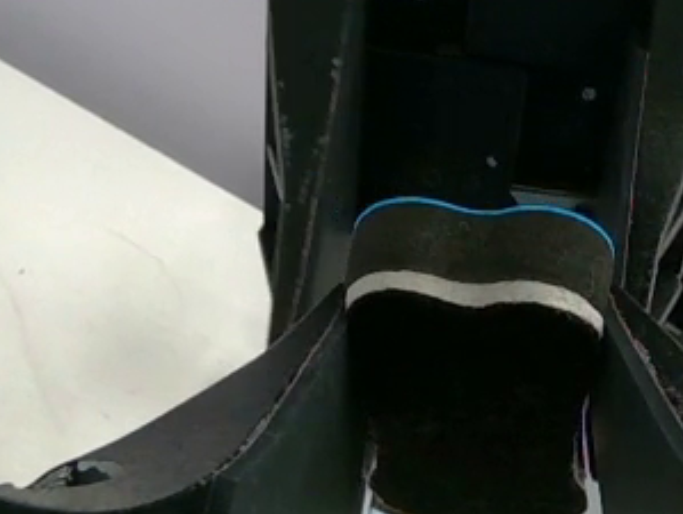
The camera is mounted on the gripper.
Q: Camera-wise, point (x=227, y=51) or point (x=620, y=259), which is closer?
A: Point (x=620, y=259)
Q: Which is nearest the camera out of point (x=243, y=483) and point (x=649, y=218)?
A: Point (x=243, y=483)
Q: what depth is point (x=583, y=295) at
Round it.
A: 12 cm
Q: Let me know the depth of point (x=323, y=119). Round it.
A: 18 cm
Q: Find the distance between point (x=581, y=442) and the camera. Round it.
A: 14 cm
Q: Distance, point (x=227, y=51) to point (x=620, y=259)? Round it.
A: 70 cm
